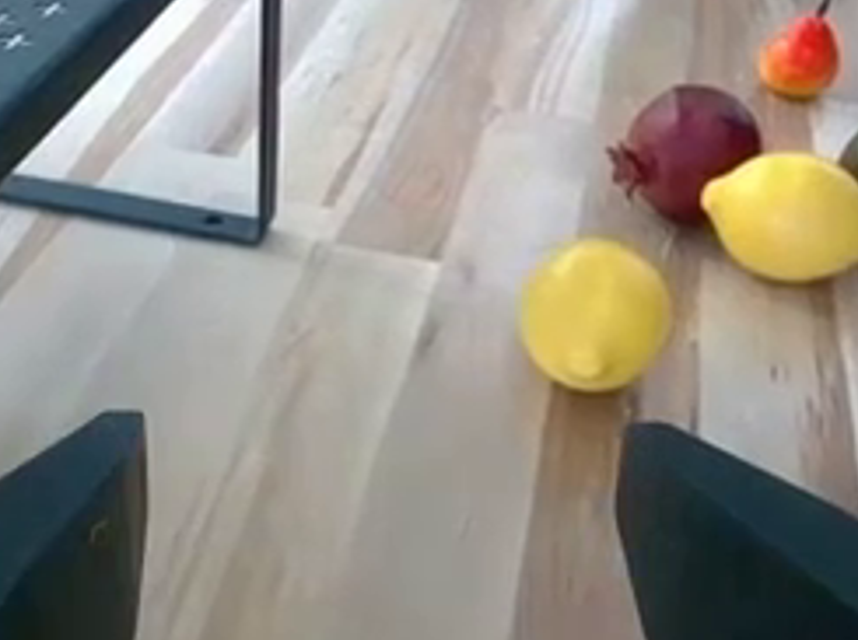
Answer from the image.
Is the width of the yellow toy lemon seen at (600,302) over 100 mm?
nope
Determine whether the yellow toy lemon must move left or right to become horizontally centred in the image.
left
